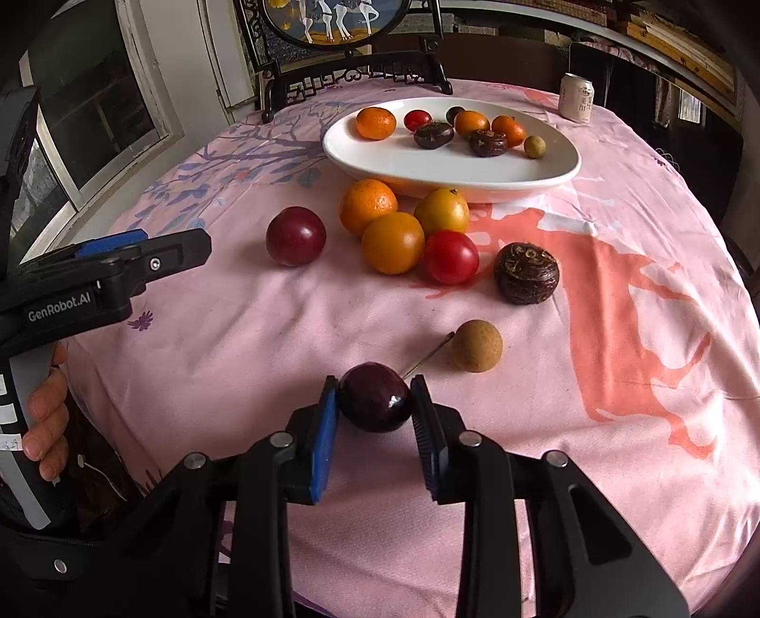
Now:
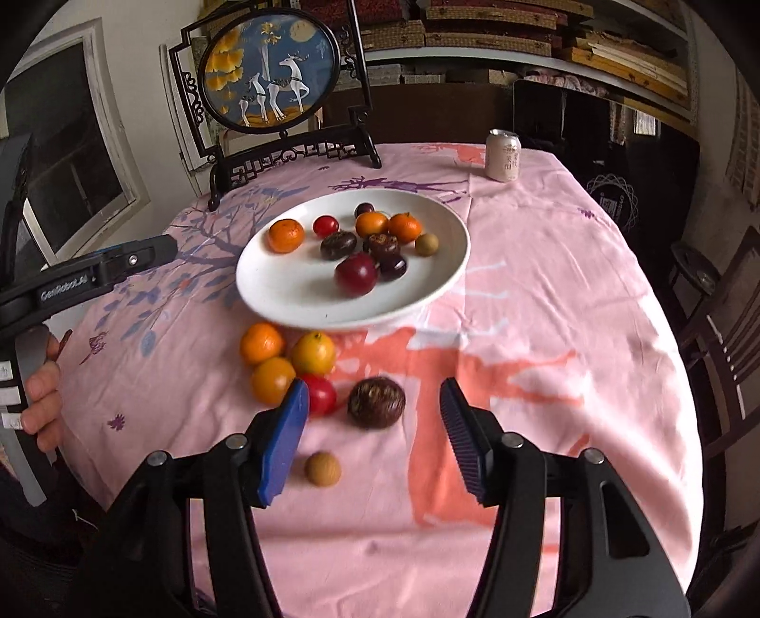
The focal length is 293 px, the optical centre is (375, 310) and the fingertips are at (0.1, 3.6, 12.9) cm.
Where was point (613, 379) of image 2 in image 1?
[711, 296]
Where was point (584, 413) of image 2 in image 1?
[704, 315]
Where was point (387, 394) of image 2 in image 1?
[545, 258]
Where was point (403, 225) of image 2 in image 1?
[509, 125]
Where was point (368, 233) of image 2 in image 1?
[470, 130]
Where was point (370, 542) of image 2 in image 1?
[561, 442]
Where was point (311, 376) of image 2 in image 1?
[451, 232]
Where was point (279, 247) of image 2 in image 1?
[368, 133]
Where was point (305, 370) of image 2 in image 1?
[439, 227]
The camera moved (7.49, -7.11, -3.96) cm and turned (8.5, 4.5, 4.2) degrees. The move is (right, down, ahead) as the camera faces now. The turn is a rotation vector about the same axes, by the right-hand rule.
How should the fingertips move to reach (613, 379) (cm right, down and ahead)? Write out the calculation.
Same point in image 1: (711, 296)
Lens distortion: too large to triangulate
Estimated depth ≈ 18.2 cm
Right of the camera ≈ 20.1 cm
Down from the camera ≈ 5.8 cm
Offset = (right, down, depth) − fingertips = (20.1, 5.8, 18.2) − (0.1, 3.6, 12.9) = (20.0, 2.2, 5.3) cm
Between the fingers? no
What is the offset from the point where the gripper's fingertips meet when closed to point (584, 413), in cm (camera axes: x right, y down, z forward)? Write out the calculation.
Same point in image 1: (704, 315)
Lens distortion: too large to triangulate
Estimated depth ≈ 16.2 cm
Right of the camera ≈ 15.0 cm
Down from the camera ≈ 7.4 cm
Offset = (right, down, depth) − fingertips = (15.0, 7.4, 16.2) − (0.1, 3.6, 12.9) = (14.9, 3.8, 3.3) cm
Between the fingers? no
